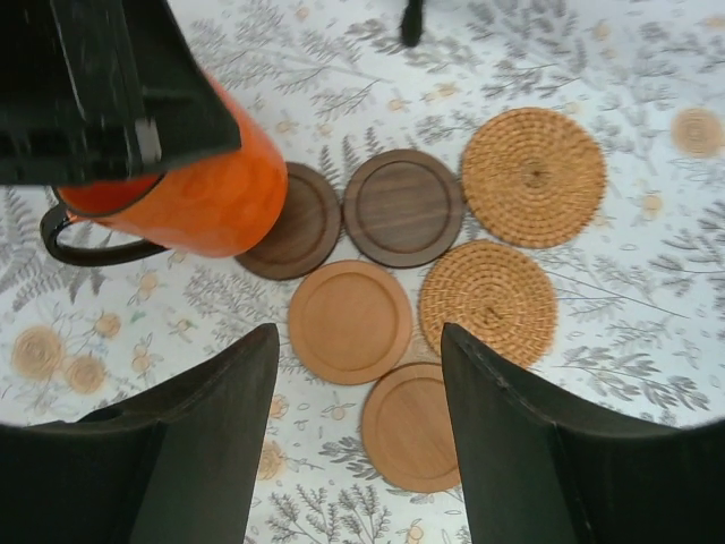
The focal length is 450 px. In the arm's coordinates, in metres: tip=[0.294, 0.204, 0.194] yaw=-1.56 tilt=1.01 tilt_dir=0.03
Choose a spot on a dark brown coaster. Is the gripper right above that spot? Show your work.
Dark brown coaster: pixel (403, 206)
Going straight down, the gripper lands at: (370, 337)
Error right in the image ≈ 0.024 m
Error up in the image ≈ 0.096 m
Image right, in the arm's axes = (cos(yaw), sin(yaw)) = (cos(-1.56), sin(-1.56)) = (0.011, -1.000)
Image up, in the arm's axes = (-sin(yaw), cos(yaw)) = (1.000, 0.011)
Move = error right · image right + error up · image up = 0.024 · (0.011, -1.000) + 0.096 · (1.000, 0.011) = (0.096, -0.023) m
Target = tip + move = (0.294, 0.204) + (0.096, -0.023) = (0.390, 0.181) m
Distance to move = √(0.096² + (-0.023)²) = 0.099 m
Lined up (within 0.02 m)? 0.099 ≥ 0.02, so no
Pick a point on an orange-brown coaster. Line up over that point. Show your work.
Orange-brown coaster: pixel (351, 314)
Going straight down, the gripper lands at: (370, 337)
Error right in the image ≈ -0.014 m
Error up in the image ≈ 0.016 m
Image right, in the arm's axes = (cos(yaw), sin(yaw)) = (cos(-1.56), sin(-1.56)) = (0.011, -1.000)
Image up, in the arm's axes = (-sin(yaw), cos(yaw)) = (1.000, 0.011)
Move = error right · image right + error up · image up = -0.014 · (0.011, -1.000) + 0.016 · (1.000, 0.011) = (0.016, 0.014) m
Target = tip + move = (0.294, 0.204) + (0.016, 0.014) = (0.310, 0.218) m
Distance to move = √(0.016² + 0.014²) = 0.021 m
Lined up before the move (within 0.02 m)? 0.021 ≥ 0.02, so no
